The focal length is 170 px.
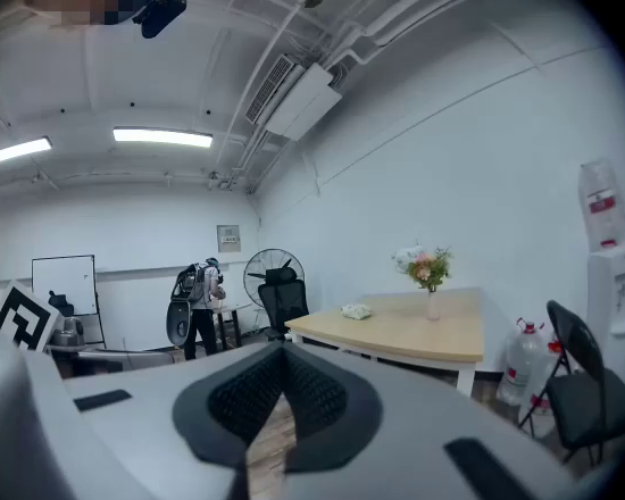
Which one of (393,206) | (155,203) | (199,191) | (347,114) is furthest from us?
(199,191)

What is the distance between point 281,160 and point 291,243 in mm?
1497

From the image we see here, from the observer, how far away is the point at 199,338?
2.333 metres

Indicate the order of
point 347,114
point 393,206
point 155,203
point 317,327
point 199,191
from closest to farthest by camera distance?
1. point 317,327
2. point 393,206
3. point 347,114
4. point 155,203
5. point 199,191

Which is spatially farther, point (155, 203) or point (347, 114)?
point (155, 203)

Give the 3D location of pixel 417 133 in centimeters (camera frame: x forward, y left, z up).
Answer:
(127.9, -94.8, 102.4)

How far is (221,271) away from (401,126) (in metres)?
3.293

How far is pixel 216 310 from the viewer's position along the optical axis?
188.0cm

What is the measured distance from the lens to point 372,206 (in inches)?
66.10

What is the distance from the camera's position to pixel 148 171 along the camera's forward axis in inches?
77.73

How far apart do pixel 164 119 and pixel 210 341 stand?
2.894m

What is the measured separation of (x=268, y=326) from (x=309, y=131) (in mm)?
3523

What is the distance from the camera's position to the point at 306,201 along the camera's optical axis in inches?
95.20

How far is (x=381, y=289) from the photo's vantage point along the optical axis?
5.297ft

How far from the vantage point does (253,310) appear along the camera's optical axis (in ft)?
9.989

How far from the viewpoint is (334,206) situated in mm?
2041

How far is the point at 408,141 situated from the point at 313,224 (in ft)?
4.774

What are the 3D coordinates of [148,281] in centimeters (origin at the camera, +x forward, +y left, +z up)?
(201.3, 264.4, -47.9)

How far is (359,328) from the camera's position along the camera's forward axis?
0.772 metres

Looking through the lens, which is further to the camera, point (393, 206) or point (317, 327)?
point (393, 206)

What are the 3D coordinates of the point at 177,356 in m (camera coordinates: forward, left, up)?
(1.869, 2.036, -1.641)

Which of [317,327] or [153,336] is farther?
[153,336]

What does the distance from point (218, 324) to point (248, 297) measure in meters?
0.830
